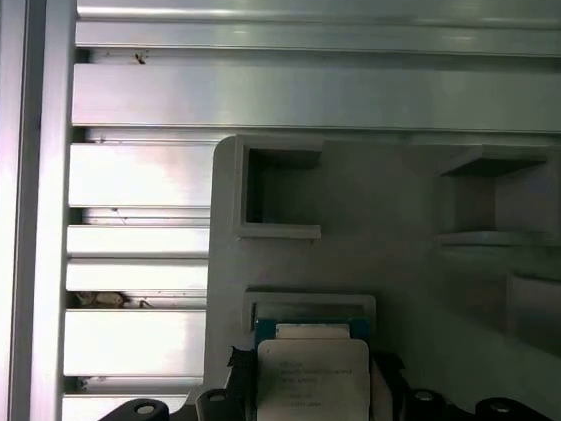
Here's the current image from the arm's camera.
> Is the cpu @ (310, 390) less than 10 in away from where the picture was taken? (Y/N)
Y
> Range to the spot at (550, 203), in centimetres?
14.9 cm
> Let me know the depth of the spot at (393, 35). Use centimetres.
19.9 cm
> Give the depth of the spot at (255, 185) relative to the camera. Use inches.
6.8 in
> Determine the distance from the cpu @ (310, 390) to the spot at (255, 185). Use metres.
0.085 m
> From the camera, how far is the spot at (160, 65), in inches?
7.8 in
